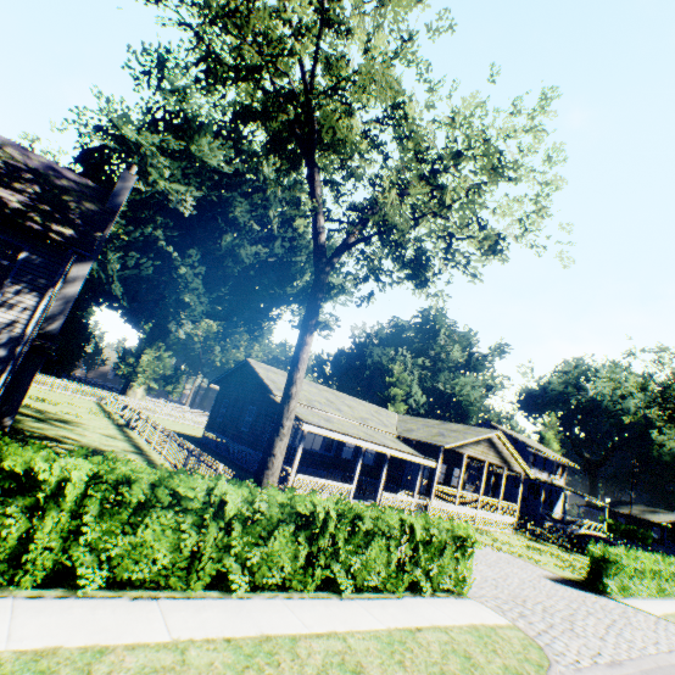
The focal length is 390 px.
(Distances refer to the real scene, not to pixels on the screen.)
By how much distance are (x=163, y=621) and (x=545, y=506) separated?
5142 centimetres

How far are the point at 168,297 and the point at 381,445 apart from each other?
31.1 metres

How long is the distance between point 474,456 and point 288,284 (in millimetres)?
35822

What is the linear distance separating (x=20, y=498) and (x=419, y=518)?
330 inches

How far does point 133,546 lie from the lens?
6.29m

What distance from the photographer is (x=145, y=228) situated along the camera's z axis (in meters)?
40.5

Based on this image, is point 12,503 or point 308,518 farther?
point 308,518

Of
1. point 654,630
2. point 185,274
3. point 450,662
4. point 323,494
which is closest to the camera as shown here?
point 450,662

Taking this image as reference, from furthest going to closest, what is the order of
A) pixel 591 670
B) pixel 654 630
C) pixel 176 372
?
pixel 176 372, pixel 654 630, pixel 591 670

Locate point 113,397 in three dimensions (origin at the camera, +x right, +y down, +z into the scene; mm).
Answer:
(-21115, 5704, 38254)

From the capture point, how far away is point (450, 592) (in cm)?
1053

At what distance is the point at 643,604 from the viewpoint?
1597 cm

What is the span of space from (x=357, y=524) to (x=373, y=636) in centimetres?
220

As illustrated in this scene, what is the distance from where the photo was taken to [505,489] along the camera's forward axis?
1635 inches

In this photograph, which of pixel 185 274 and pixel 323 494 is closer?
pixel 323 494

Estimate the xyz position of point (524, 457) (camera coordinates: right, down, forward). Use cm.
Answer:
(2151, 1374, 4396)

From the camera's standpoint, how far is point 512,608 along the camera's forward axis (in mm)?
10793

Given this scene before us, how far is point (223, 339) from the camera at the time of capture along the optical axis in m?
64.0

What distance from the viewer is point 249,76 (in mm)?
14061

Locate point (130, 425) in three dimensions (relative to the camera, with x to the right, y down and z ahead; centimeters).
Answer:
(-1375, 590, 2696)

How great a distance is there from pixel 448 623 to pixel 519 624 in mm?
2678

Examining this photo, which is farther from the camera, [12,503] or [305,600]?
[305,600]

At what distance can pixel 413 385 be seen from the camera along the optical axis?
58.6 m
